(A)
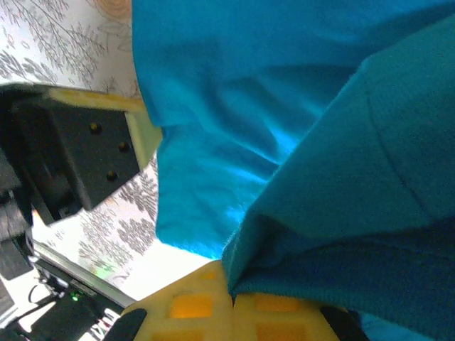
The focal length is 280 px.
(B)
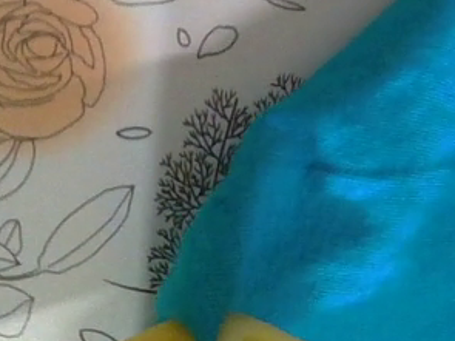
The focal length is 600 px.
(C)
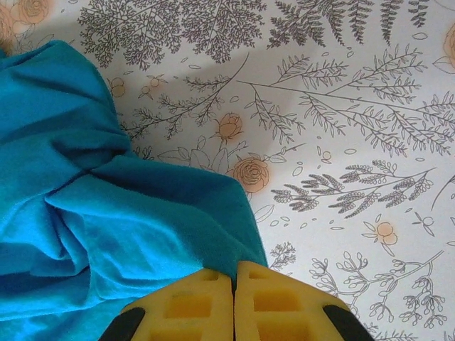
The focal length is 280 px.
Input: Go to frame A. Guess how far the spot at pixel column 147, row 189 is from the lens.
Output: 222 millimeters
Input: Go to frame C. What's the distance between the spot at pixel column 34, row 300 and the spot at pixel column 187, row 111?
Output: 159 millimeters
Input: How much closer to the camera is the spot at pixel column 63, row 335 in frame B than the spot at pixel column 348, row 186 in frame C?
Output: 94 millimeters
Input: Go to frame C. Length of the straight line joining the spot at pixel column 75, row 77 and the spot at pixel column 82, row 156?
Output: 49 millimeters
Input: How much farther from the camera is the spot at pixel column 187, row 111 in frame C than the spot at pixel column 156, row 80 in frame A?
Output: 63 millimeters
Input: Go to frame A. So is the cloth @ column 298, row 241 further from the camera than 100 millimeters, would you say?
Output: No
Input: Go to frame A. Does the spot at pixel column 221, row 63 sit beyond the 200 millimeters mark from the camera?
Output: No
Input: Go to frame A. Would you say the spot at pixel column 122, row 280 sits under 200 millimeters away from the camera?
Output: No
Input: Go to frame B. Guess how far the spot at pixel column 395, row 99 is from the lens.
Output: 113 millimeters
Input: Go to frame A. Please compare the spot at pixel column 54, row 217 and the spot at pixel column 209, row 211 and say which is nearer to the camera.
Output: The spot at pixel column 54, row 217
